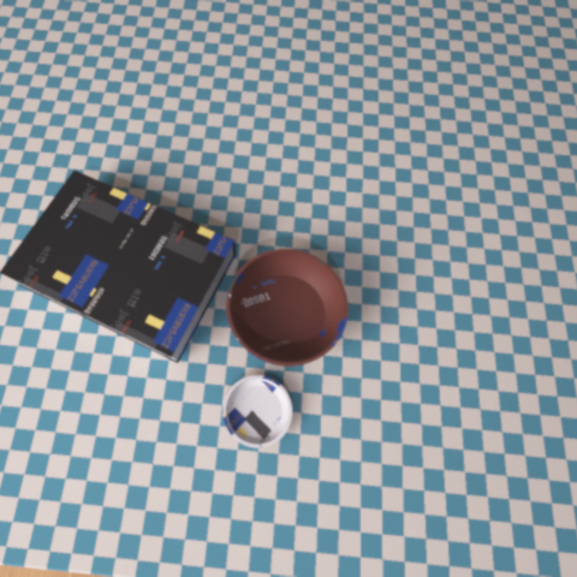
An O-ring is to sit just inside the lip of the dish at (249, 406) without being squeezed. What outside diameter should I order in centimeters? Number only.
5.4
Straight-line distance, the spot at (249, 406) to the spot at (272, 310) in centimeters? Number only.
8.8
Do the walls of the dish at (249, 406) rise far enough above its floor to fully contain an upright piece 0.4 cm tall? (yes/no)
yes
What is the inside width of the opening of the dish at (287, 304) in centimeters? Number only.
10.0
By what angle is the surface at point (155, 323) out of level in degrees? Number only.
0
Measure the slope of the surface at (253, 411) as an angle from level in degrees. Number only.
0
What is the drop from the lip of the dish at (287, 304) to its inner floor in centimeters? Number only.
2.8
